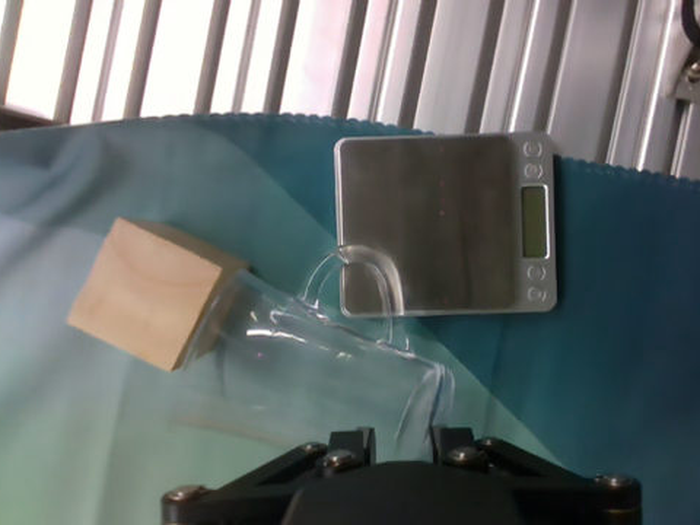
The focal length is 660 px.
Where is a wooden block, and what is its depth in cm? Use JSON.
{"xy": [158, 276], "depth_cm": 33.4}
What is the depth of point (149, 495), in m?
0.392
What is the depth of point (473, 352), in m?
0.394
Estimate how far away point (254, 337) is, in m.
0.392
